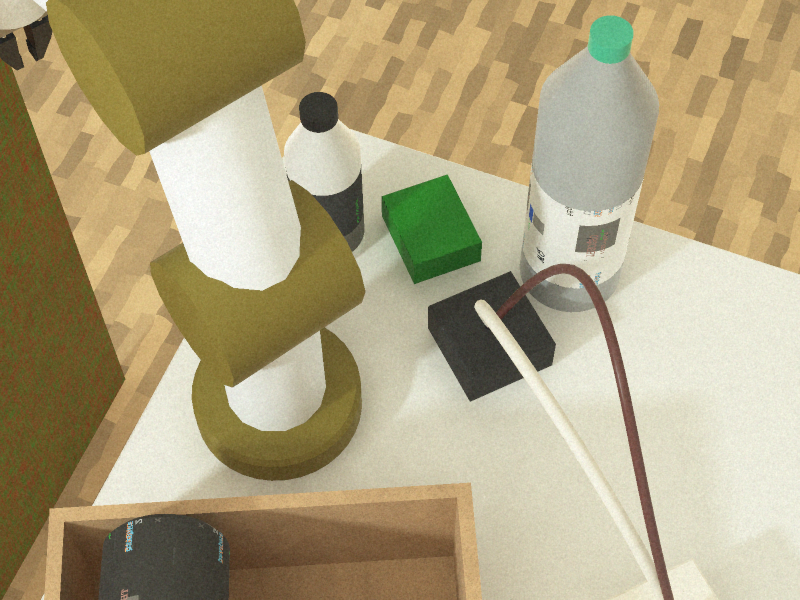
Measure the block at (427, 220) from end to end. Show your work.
Physical span ≈ 8.2 cm
Endpoints: (411, 186), (451, 270)
Span in the image = √((451 - 411)² + (270 - 186)²) = 93 px
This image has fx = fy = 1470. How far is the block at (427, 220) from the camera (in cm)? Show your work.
Depth = focal length · physical span / span in the image = 1470 · 8.2 / 93 = 129.6 cm
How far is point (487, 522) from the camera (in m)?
1.162
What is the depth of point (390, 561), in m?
1.143
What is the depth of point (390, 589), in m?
1.132
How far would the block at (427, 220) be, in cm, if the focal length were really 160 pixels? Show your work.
Depth = focal length · physical span / span in the image = 160 · 8.2 / 93 = 14.1 cm
